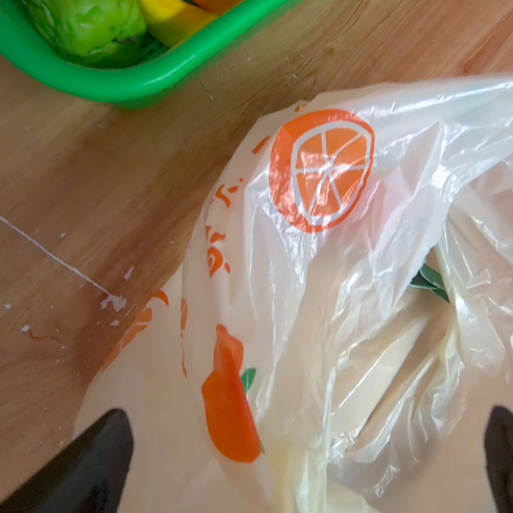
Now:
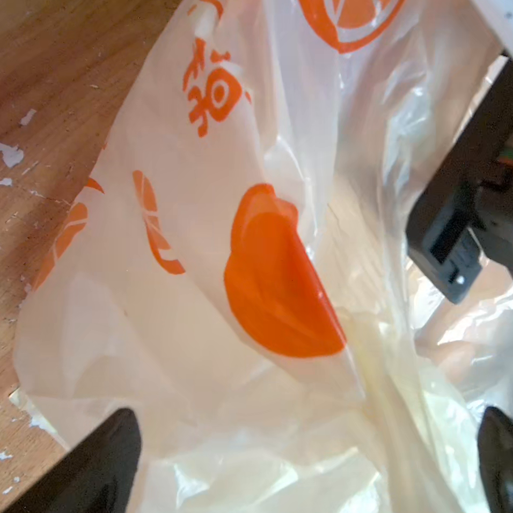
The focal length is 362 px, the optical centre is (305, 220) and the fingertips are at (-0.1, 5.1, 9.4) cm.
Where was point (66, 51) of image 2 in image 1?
[153, 221]
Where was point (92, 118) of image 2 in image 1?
[171, 265]
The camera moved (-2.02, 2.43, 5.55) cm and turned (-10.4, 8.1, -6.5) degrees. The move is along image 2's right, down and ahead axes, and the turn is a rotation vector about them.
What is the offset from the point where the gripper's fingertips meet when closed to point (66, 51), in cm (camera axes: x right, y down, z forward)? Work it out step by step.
Match in image 1: (153, 221)
Lens distortion: small, but non-square pixels can throw off triangulation
Estimated depth ≈ 20.1 cm
Right of the camera ≈ -13.4 cm
Down from the camera ≈ -8.8 cm
Offset = (right, down, depth) − fingertips = (-13.4, -8.8, 20.1) − (-0.1, 5.1, 9.4) = (-13.3, -13.9, 10.7) cm
Between the fingers? no
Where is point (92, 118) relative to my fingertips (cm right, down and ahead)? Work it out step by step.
Match in image 1: (171, 265)
Lens distortion: small, but non-square pixels can throw off triangulation
Estimated depth ≈ 20.7 cm
Right of the camera ≈ -12.3 cm
Down from the camera ≈ -5.5 cm
Offset = (right, down, depth) − fingertips = (-12.3, -5.5, 20.7) − (-0.1, 5.1, 9.4) = (-12.2, -10.6, 11.3) cm
Between the fingers? no
